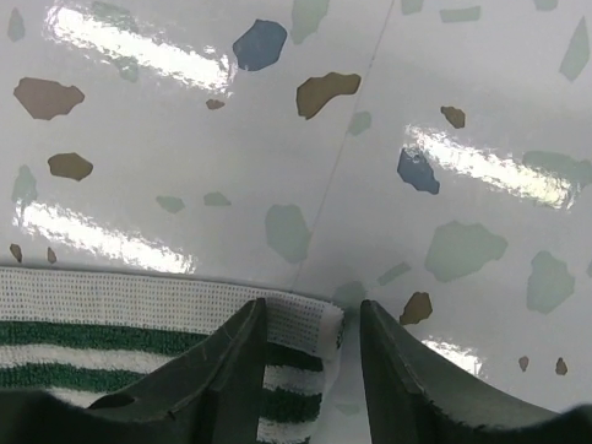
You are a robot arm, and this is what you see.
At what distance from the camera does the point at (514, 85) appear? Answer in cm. 13.2 cm
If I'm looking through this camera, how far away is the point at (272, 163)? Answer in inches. 5.6 in
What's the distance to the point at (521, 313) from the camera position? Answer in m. 0.144 m
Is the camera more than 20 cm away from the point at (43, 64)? No
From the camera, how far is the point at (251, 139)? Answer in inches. 5.6 in
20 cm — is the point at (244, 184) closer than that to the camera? Yes
